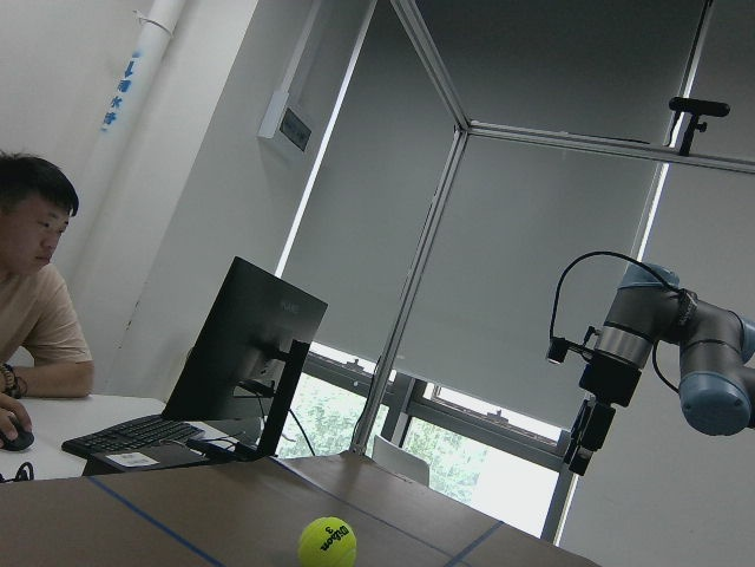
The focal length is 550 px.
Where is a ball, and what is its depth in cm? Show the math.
Pixel: (328, 540)
Opposite edges: (300, 541), (355, 541)
Size in pixels = 355 - 300 = 55 px
True size: about 6.5 cm
Distance = focal length * true size / size in pixels = 550 * 6.5 / 55 = 65.0 cm
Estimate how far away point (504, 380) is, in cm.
250.5
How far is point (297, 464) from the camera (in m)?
1.090
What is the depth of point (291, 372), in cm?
119.8
